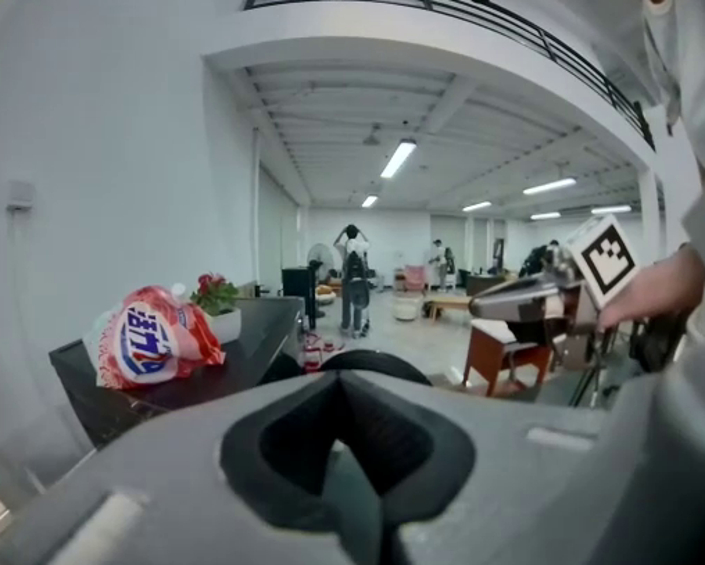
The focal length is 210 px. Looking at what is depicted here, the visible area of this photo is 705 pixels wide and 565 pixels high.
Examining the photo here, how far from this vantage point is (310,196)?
14.462 feet

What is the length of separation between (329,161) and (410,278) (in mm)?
2963

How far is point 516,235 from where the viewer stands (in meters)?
4.592

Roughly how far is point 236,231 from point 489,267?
17.379 ft

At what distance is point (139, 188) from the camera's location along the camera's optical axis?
58.4cm

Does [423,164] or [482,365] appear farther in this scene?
[423,164]

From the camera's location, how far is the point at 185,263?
96.8 cm

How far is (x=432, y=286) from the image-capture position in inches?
184.59

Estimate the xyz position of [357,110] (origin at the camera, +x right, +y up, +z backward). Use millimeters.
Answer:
(96, 1834, -1835)

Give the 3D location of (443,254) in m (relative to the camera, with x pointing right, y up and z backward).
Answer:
(2.090, 0.618, -4.634)

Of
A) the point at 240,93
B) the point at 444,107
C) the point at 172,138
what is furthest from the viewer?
the point at 444,107

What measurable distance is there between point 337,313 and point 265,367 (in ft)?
11.759

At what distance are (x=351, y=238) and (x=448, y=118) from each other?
1.877 meters

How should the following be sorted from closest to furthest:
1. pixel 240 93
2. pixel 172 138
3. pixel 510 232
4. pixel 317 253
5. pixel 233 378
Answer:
pixel 233 378, pixel 172 138, pixel 240 93, pixel 317 253, pixel 510 232

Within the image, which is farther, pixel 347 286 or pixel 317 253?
pixel 317 253

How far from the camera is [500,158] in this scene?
2.576m

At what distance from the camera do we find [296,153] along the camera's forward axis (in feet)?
9.165

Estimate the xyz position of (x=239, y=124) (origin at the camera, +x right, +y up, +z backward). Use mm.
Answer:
(-999, 1444, -1429)

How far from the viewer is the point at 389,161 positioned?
2615 millimetres

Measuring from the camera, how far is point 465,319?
3449 mm

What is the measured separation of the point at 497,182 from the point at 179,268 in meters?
4.960

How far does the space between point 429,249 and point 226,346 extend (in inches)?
189.50

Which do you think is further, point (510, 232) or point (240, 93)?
point (510, 232)
